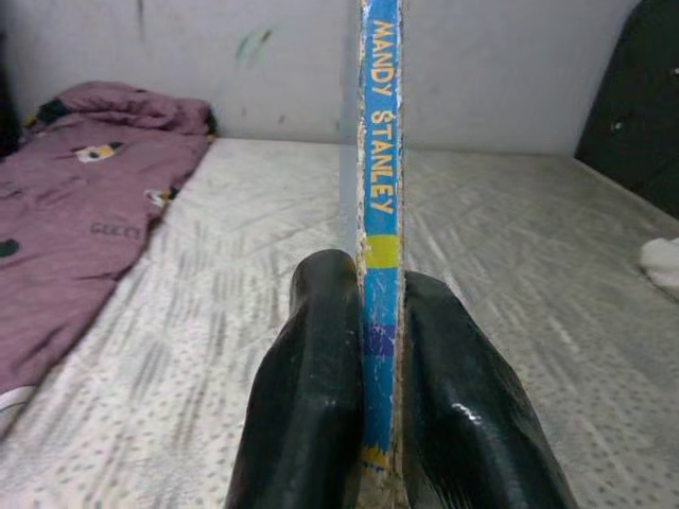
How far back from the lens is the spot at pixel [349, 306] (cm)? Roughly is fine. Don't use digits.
seven centimetres
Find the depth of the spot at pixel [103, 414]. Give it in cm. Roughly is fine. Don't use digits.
fifty centimetres
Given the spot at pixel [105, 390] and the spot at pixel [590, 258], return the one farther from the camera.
the spot at pixel [590, 258]
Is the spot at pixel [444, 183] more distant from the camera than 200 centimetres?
no
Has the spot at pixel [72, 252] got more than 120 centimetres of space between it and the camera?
no
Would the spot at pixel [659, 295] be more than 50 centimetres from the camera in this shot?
yes
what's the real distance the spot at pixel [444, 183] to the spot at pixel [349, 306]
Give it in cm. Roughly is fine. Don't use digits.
one hundred eighteen centimetres
